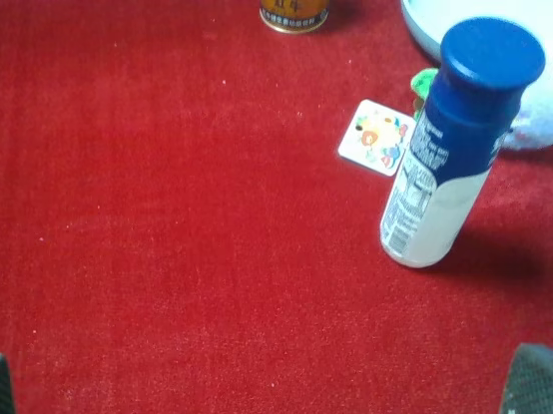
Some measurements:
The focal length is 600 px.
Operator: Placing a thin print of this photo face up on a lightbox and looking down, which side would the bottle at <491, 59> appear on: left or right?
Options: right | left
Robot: right
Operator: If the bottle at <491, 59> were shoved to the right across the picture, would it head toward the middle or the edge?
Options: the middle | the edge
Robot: the edge
